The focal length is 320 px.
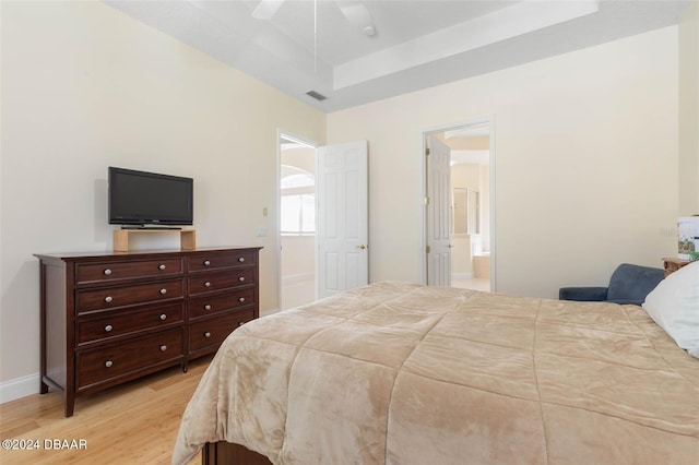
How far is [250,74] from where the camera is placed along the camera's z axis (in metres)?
3.66

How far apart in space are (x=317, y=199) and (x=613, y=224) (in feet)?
11.2

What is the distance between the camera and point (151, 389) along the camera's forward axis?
2.27 metres

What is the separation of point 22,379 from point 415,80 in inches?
173

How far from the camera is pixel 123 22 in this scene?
263 cm

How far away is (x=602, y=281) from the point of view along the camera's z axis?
3.06 metres

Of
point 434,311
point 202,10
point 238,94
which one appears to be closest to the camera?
point 434,311

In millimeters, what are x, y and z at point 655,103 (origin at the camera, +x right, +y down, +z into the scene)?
(2747, -1161, 2865)

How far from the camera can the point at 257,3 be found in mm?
2906

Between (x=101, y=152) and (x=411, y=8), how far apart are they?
296cm

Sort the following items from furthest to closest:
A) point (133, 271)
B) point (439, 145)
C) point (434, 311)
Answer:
1. point (439, 145)
2. point (133, 271)
3. point (434, 311)

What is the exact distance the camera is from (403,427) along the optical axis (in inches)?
35.5

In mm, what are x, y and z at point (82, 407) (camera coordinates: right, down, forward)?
(-1694, 1112, 2027)

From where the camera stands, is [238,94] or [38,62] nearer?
[38,62]

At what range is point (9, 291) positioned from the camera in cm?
211

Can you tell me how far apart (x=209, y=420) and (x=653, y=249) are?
145 inches

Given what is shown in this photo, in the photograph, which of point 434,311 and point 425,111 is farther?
point 425,111

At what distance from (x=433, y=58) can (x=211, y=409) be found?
3.56m

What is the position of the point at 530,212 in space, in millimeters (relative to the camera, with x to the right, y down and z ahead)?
(1919, -215, 3393)

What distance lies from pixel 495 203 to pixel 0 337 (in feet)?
14.1

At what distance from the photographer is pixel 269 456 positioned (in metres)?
1.12

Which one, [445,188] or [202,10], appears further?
[445,188]

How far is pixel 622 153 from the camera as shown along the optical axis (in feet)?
9.80
